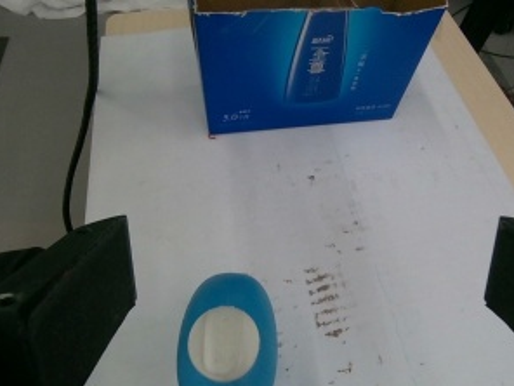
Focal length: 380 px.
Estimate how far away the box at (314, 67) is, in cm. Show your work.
True size: about 24.3 cm
Opposite edges: (200, 67), (415, 67)
Size in the image = 415 - 200 = 215 px
Depth = focal length * true size / size in the image = 380 * 24.3 / 215 = 42.9 cm
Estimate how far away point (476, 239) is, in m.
0.42
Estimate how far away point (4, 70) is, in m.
1.43
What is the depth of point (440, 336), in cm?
36.6
